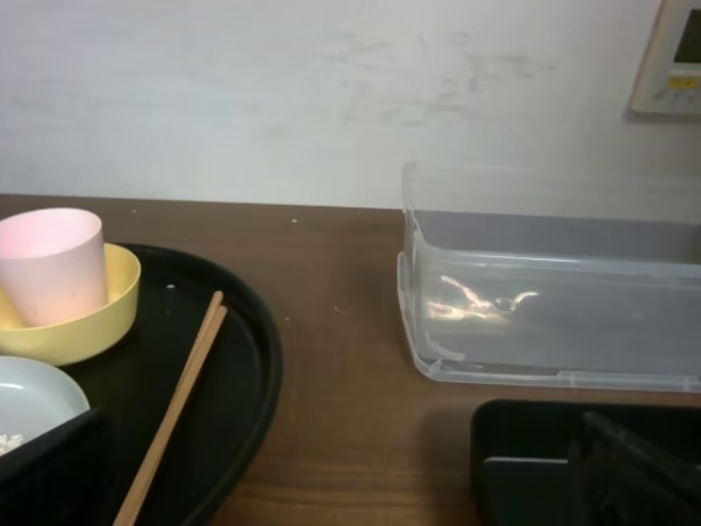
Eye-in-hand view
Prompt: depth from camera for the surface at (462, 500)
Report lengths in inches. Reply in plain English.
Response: Roughly 10.5 inches from the viewpoint.

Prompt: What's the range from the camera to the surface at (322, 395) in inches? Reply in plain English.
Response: 13.1 inches or so.

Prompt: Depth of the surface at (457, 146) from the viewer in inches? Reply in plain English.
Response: Roughly 23.0 inches.

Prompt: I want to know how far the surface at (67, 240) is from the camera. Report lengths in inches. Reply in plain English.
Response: Depth: 13.9 inches.

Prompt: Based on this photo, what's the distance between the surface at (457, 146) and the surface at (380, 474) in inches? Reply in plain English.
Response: Roughly 16.6 inches in a straight line.

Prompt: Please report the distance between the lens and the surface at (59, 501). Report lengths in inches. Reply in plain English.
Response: The camera is 3.0 inches from the surface at (59, 501).

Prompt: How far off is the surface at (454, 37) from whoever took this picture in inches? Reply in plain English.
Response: I'd estimate 20.7 inches.

